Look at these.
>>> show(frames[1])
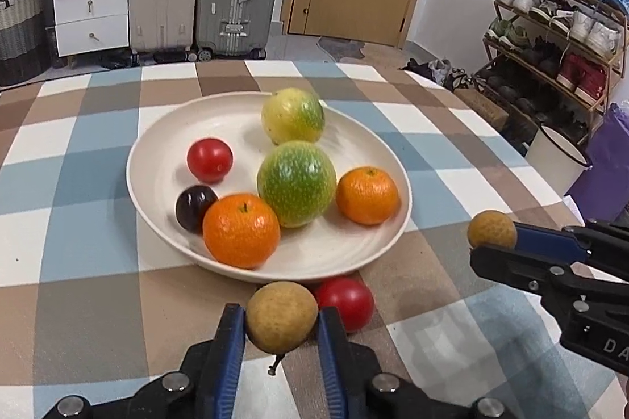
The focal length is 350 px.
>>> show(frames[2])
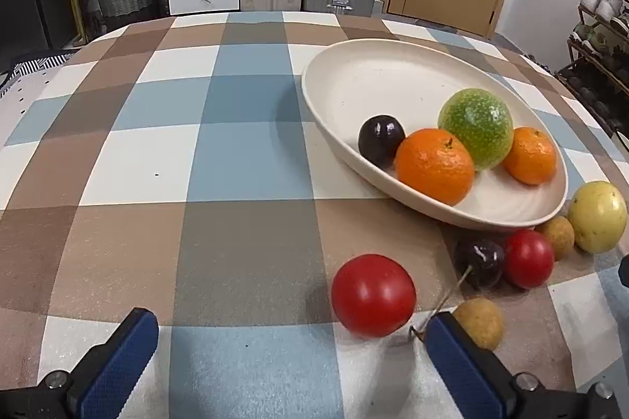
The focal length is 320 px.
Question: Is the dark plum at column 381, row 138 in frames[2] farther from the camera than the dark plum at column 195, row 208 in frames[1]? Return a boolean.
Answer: false

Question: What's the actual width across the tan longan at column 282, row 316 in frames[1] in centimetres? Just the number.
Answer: 2.8

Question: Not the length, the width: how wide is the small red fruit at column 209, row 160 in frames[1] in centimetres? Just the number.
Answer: 3.2

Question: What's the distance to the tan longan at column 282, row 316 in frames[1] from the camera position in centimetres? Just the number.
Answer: 11.8

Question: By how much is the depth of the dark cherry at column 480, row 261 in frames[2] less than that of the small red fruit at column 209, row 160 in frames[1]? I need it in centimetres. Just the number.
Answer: 10.5

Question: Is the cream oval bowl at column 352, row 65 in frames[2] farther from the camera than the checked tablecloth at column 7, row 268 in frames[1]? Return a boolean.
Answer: true

